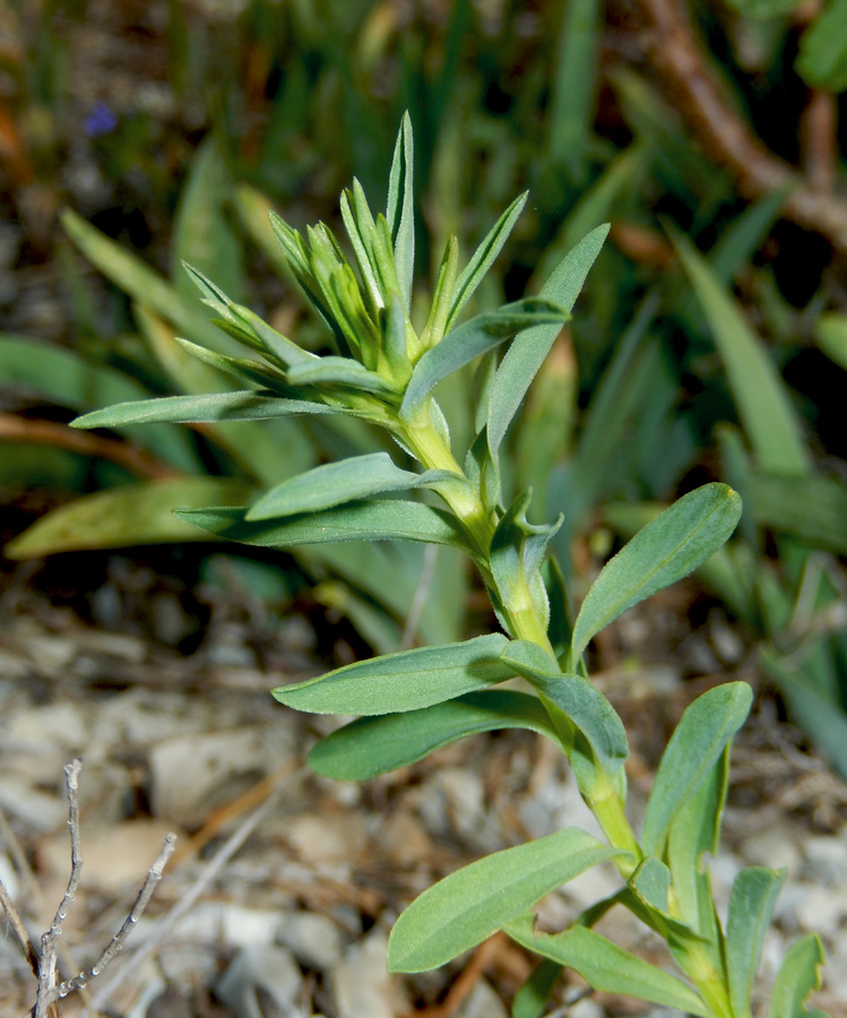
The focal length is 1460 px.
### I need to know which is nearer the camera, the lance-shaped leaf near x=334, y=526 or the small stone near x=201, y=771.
The closer one is the lance-shaped leaf.

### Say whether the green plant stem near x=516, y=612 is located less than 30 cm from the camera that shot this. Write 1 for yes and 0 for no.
1

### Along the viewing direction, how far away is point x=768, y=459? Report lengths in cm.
Point x=768, y=459 sits about 33.6 cm away.

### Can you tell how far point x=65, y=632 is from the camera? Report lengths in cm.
It's roughly 35.1 cm from the lens.

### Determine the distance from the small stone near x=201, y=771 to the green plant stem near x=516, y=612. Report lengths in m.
Around 0.138 m, point to point.

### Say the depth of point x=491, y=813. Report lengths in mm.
Roughly 300 mm from the viewpoint.

